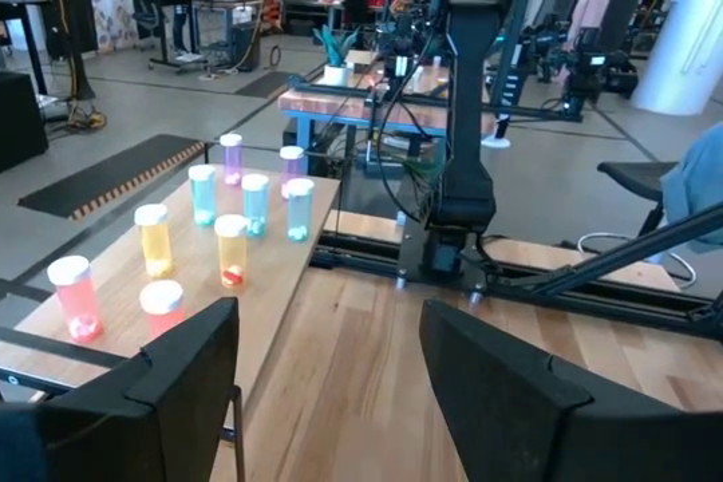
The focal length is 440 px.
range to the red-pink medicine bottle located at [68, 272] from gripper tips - 10 inches
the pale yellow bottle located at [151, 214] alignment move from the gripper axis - left: 5 inches / down: 2 inches
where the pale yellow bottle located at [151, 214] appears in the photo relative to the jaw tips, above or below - above
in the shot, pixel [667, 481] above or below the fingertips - below
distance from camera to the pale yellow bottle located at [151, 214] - 15 inches
